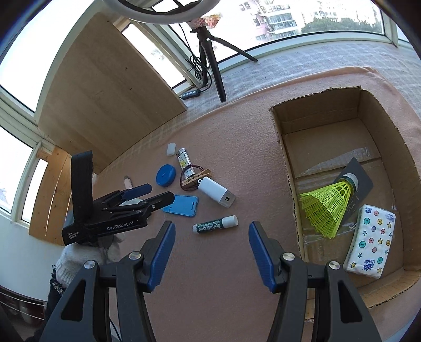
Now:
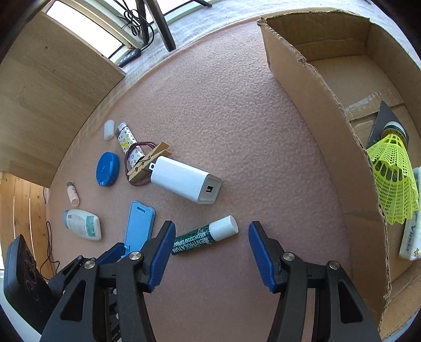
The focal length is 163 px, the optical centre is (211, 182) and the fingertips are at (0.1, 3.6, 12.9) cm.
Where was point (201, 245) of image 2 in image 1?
[216, 228]
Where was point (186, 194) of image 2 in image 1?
[215, 197]
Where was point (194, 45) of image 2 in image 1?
[238, 102]
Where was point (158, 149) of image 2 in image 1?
[204, 172]
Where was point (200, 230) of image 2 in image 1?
[217, 220]
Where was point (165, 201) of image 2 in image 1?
[202, 201]
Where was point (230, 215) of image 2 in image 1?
[234, 215]
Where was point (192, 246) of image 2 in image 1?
[210, 228]
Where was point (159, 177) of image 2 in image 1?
[202, 188]
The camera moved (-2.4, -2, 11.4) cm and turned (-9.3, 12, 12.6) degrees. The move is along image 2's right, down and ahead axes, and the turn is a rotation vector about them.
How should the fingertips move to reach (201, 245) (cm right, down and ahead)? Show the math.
Same point in image 1: (216, 228)
Lens distortion: small
Corrected for the turn = (216, 228) rotated by (9.3, -12, -12.6) degrees = (189, 202)
Parallax in y = 202 − 245 = -43 px
Pixels from centre = 202 − 182 = 20 px
Depth = (focal length × move down − pixels from centre × move ahead) / parallax = (163 × (-2) − 20 × 11.4) / (-43) = (-326 − 228) / (-43) = -554 / (-43) = 12.9 cm
Right of the camera ≈ -0.8 cm
Down from the camera ≈ 5.2 cm
From the fingertips = (right, down, depth) − fingertips = (-0.8, 5.2, 12.9) − (0.1, 3.6, 12.9) = (-0.9, 1.6, 0.0) cm
Is that point where the fingertips would close? maybe
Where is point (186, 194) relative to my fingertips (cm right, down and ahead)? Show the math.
Same point in image 1: (215, 197)
Lens distortion: small
Corrected for the turn = (215, 197) rotated by (9.3, -12, -12.6) degrees = (181, 173)
Parallax in y = 173 − 194 = -21 px
Pixels from centre = 173 − 182 = -9 px
Depth = (focal length × move down − pixels from centre × move ahead) / parallax = (163 × (-2) − (-9) × 11.4) / (-21) = (-326 − (-102.6)) / (-21) = -223.4 / (-21) = 10.6 cm
Right of the camera = (x − centre x) × depth / focal length = (186 − 211) × 10.6 / 163 = -1.6 cm
Down from the camera = (y − centre y) × depth / focal length = (194 − 182) × 10.6 / 163 = 0.8 cm
From the fingertips = (right, down, depth) − fingertips = (-1.6, 0.8, 10.6) − (0.1, 3.6, 12.9) = (-1.7, -2.8, -2.3) cm
Is that point where the fingertips would close? no
